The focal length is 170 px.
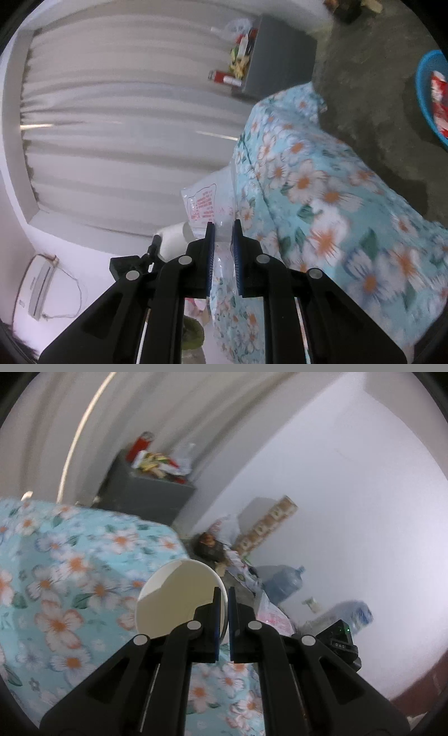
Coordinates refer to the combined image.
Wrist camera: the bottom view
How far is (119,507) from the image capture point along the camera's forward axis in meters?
0.768

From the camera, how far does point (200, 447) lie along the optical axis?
120.8 cm

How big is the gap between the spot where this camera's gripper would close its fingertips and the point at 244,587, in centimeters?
138.5

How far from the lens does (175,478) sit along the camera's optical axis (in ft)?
3.259

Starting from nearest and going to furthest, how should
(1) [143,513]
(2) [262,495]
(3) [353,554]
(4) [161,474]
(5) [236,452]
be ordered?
(4) [161,474]
(1) [143,513]
(5) [236,452]
(3) [353,554]
(2) [262,495]

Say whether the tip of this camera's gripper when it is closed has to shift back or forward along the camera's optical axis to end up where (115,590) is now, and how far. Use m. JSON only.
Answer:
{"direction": "forward", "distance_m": 0.098}

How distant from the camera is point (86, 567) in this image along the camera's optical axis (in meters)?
0.210

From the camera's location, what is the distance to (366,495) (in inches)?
44.96

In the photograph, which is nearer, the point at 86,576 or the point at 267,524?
the point at 86,576

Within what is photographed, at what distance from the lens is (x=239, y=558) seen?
1.550 m

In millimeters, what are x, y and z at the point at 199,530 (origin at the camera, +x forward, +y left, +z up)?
(1470, 221, 174)

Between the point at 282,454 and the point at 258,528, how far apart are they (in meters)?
0.698

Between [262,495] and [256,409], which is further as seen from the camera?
[262,495]

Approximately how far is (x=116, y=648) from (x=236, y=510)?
1566 millimetres

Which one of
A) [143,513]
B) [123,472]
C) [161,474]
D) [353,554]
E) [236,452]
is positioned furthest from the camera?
[353,554]

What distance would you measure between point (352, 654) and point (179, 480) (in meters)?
1.147

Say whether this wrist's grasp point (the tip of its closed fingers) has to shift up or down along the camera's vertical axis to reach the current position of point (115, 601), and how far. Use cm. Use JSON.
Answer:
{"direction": "down", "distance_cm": 4.3}

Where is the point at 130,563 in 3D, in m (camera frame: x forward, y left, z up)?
(0.282, 0.175, -0.023)

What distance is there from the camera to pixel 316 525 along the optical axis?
142.8cm

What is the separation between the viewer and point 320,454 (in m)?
1.305

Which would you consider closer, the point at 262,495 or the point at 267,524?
the point at 267,524

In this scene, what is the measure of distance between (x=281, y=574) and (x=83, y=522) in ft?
4.818

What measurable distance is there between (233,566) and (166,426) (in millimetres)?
1203

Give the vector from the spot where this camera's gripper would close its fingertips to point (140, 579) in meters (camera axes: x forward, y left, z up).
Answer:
(0.148, 0.150, -0.016)

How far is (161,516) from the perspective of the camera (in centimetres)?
112.4

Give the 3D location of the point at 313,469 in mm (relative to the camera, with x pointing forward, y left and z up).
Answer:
(1365, -852, 774)

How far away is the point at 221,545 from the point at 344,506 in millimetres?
1202
